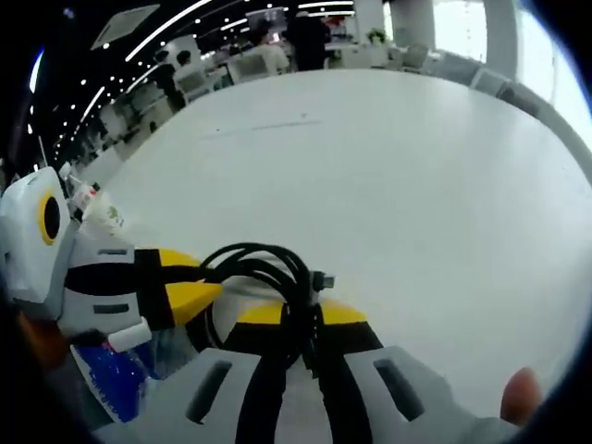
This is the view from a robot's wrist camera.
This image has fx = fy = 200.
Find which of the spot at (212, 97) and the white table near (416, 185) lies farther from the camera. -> the spot at (212, 97)
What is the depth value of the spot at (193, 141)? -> 392 millimeters
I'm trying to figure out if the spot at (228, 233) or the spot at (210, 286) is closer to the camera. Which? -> the spot at (210, 286)
